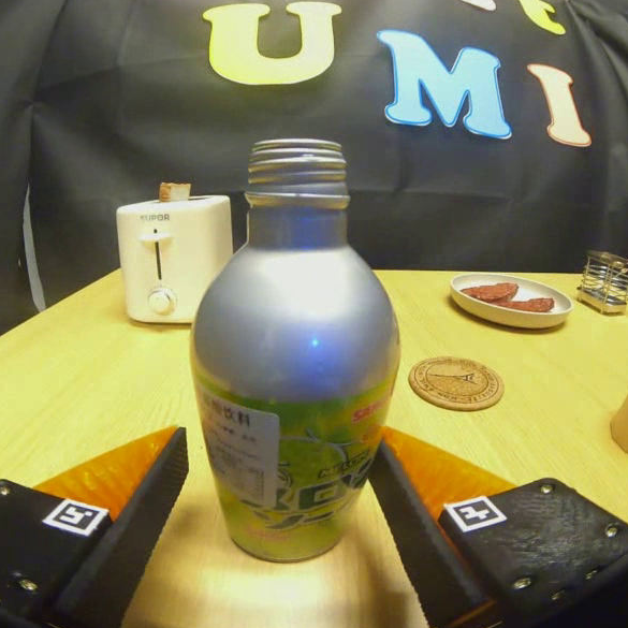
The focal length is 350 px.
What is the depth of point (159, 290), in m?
0.37
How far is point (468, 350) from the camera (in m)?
0.32
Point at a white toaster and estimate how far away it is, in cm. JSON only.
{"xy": [172, 233], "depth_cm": 35.2}
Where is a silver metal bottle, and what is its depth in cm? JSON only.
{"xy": [295, 326], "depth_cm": 8.4}
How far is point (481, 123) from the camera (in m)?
0.63
